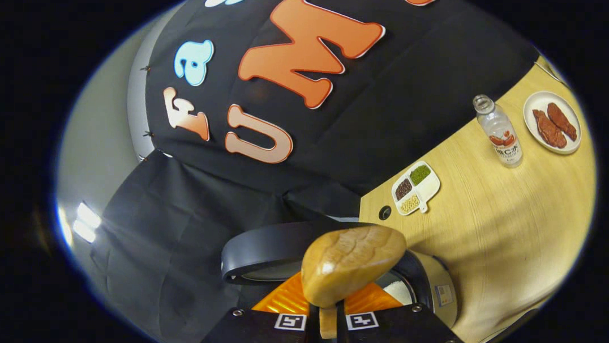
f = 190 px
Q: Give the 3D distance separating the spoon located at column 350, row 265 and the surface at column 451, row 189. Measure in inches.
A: 18.1 in
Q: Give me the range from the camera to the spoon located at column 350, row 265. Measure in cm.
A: Somewhere near 6.9 cm.
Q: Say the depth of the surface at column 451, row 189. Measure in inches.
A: 14.1 in from the camera.
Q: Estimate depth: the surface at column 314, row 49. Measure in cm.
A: It's 38.1 cm away.
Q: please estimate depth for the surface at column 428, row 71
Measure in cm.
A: I'd estimate 33.8 cm.
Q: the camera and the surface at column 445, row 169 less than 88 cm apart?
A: Yes
